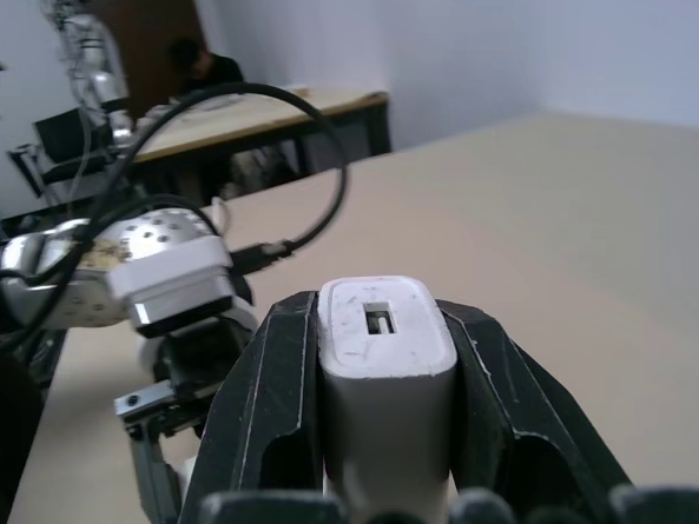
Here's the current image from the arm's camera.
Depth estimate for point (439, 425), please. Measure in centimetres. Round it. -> 7
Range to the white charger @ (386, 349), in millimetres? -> 74
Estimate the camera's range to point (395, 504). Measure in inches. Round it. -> 3
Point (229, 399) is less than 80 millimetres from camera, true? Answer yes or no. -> Yes
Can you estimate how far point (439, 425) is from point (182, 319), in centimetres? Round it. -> 14
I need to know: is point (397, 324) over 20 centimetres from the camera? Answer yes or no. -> No
